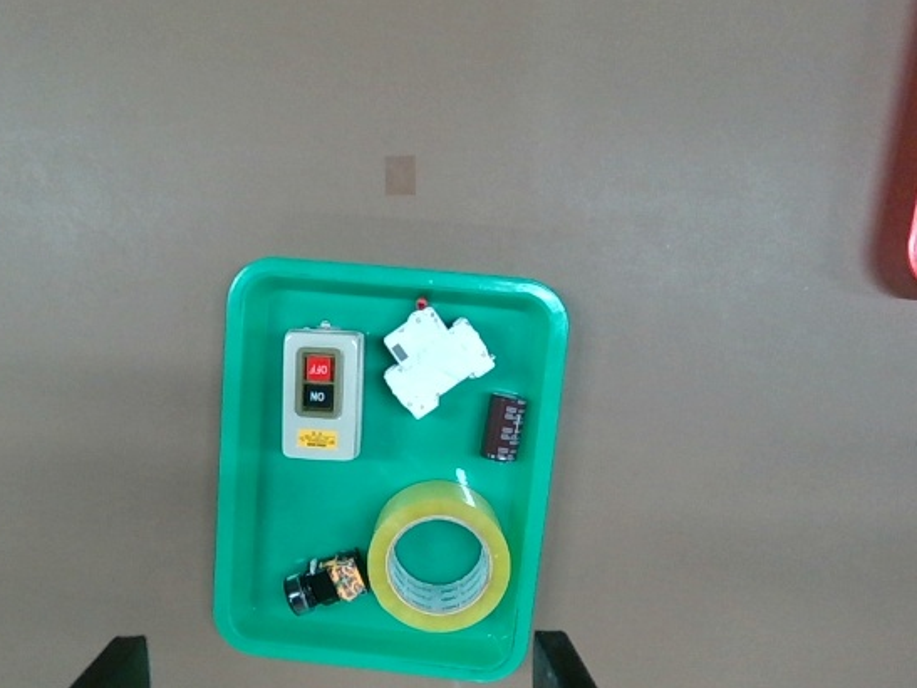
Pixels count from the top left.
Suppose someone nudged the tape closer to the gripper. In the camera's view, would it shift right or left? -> Left.
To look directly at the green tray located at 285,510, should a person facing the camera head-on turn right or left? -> Right.
